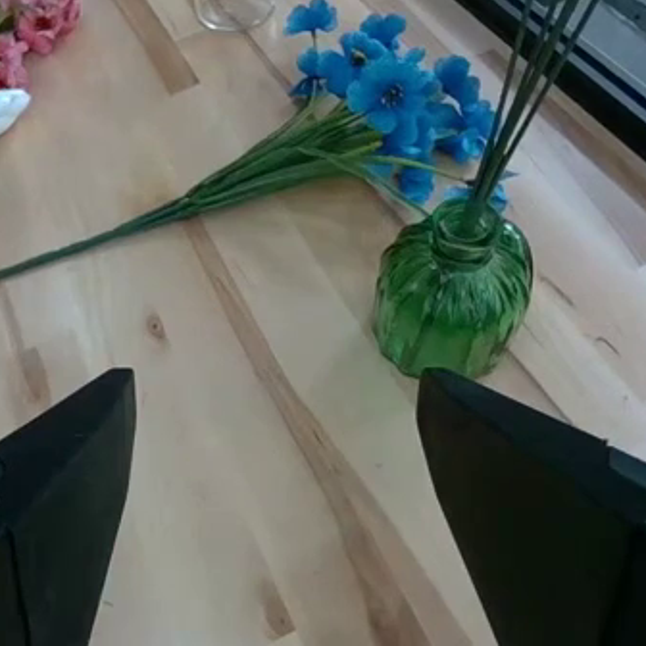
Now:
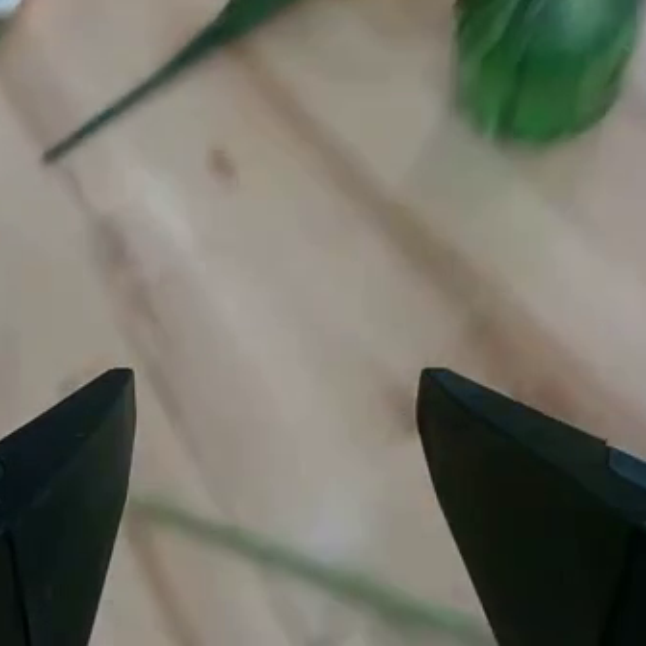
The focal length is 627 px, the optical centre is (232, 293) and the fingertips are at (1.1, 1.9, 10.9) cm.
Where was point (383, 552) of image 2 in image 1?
out of view
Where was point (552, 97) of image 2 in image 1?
[449, 349]
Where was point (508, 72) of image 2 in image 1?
[417, 320]
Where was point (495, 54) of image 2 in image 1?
[409, 302]
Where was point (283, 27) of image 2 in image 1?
[238, 221]
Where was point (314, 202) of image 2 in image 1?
[230, 385]
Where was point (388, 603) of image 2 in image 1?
out of view
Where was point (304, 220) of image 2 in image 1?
[218, 399]
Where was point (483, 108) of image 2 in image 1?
[390, 343]
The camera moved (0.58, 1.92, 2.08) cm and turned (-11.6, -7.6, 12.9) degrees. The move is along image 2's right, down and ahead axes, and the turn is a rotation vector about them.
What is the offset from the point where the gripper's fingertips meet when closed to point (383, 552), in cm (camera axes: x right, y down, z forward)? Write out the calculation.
Same point in image 1: out of view, so can't triangulate
Estimated depth ~ 22.6 cm
Right of the camera = (x - centre x) * depth / focal length = (383 - 232) * 22.6 / 627 = 5.4 cm
Down from the camera = (y - centre y) * depth / focal length = (552 - 293) * 22.6 / 627 = 9.3 cm
From the fingertips = (right, down, depth) - fingertips = (5.4, 9.3, 22.6) - (1.1, 1.9, 10.9) = (4.3, 7.4, 11.7) cm
Would the fingertips close on that exact spot? no
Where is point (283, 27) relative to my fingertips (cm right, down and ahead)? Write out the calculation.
Same point in image 1: (238, 221)
Lens distortion: small
With the camera's turn undone = (238, 221) rotated by (11.6, 7.6, -12.9) degrees = (291, 78)
Shift in y = 78 - 27 = 51 px
Pixels from centre = 78 - 293 = -215 px
Depth = (focal length * move down - pixels from centre * move ahead) / shift = (627 * 1.92 - (-215) * 2.08) / 51 = (1203.84 - (-447.2)) / 51 = 1651.04 / 51 = 32.4 cm
Right of the camera = (x - centre x) * depth / focal length = (283 - 232) * 32.4 / 627 = 2.6 cm
Down from the camera = (y - centre y) * depth / focal length = (27 - 293) * 32.4 / 627 = -13.7 cm
From the fingertips = (right, down, depth) - fingertips = (2.6, -13.7, 32.4) - (1.1, 1.9, 10.9) = (1.5, -15.6, 21.5) cm
Would the fingertips close on that exact spot? no
